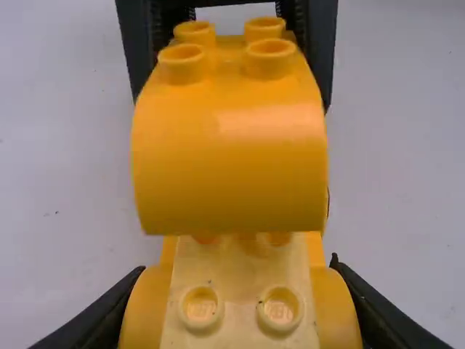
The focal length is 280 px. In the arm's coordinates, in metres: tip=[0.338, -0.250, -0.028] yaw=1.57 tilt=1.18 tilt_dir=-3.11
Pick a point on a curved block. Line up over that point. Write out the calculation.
Curved block: pixel (228, 167)
Spot straight below the gripper: (240, 280)
Offset right in the picture ≈ 0.003 m
Offset up in the picture ≈ -0.004 m
Picture right, in the arm's axes = (cos(yaw), sin(yaw)) = (cos(1.57), sin(1.57)) = (0.001, 1.000)
Picture up, in the arm's axes = (-sin(yaw), cos(yaw)) = (-1.000, 0.001)
Move = offset right · picture right + offset up · picture up = 0.003 · (0.001, 1.000) + (-0.004) · (-1.000, 0.001) = (0.004, 0.003) m
Target = tip + move = (0.338, -0.250) + (0.004, 0.003) = (0.342, -0.247) m
Distance to move = √(0.004² + 0.003²) = 0.005 m
Lined up already (within 0.02 m)? 0.005 < 0.02, so yes
